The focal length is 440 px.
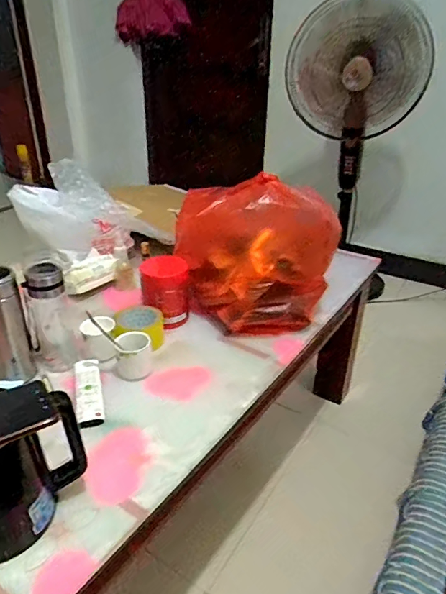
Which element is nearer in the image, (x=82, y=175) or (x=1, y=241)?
(x=82, y=175)

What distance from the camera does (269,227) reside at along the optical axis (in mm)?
952

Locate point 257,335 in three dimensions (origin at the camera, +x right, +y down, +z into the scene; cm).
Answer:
(7.1, 8.0, 92.5)

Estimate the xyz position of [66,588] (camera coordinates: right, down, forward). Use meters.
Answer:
(-0.178, 0.332, 0.506)

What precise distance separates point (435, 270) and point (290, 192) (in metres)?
1.504

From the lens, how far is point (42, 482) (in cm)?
56.0

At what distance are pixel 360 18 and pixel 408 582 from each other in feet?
6.082

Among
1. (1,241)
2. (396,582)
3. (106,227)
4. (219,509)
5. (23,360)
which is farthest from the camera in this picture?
(1,241)

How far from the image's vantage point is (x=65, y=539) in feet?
1.806

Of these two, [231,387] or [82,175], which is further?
[82,175]

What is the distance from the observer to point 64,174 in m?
1.241

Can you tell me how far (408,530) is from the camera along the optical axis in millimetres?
652

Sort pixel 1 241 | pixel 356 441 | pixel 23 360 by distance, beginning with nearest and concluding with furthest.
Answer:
pixel 23 360 → pixel 356 441 → pixel 1 241

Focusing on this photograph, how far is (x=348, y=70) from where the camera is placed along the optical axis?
167.7 cm

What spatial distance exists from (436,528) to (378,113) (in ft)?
5.280

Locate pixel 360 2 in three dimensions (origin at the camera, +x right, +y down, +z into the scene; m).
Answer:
(0.525, -1.123, 1.696)

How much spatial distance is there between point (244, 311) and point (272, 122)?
5.208ft

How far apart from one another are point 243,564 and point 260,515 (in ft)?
0.446

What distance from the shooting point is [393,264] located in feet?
7.377

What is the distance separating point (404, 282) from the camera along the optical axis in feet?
7.399

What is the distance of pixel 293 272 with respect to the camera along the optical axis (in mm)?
968

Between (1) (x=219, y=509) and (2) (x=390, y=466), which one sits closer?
(1) (x=219, y=509)

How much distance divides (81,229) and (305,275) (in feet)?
1.823
